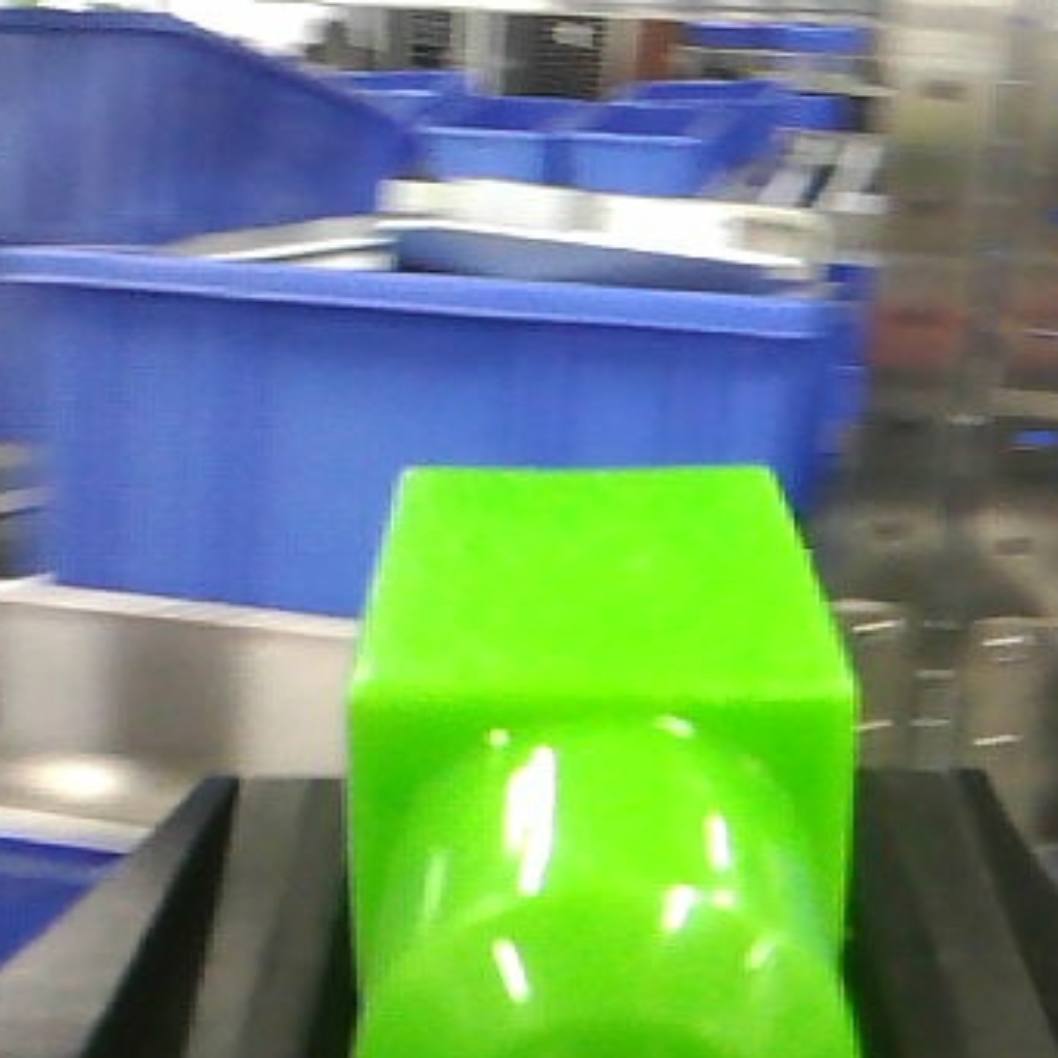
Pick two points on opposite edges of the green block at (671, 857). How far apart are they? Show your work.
Physical size ≈ 3.2 cm
Edges: (349, 861), (851, 856)
Size in the image = sqrt((851 - 349)^2 + (861 - 856)^2) = 502 px
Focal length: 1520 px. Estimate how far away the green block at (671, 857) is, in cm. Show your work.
Distance from the camera = focal length * physical size / size in the image = 1520 * 3.2 / 502 = 9.7 cm
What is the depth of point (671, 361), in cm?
63.9
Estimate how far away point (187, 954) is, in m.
0.096
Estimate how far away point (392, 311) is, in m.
0.623
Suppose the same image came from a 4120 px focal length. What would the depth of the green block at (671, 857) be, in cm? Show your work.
Distance from the camera = focal length * physical size / size in the image = 4120 * 3.2 / 502 = 26.3 cm
